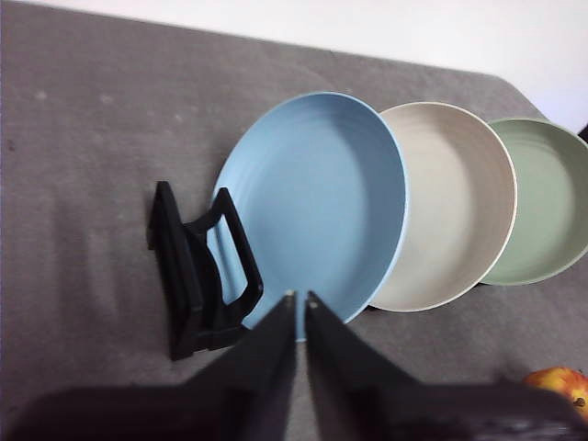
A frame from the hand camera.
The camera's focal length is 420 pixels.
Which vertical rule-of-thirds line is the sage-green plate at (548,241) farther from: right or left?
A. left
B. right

A. left

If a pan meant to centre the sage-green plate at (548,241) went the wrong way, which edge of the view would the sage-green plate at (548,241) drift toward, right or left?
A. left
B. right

B. right

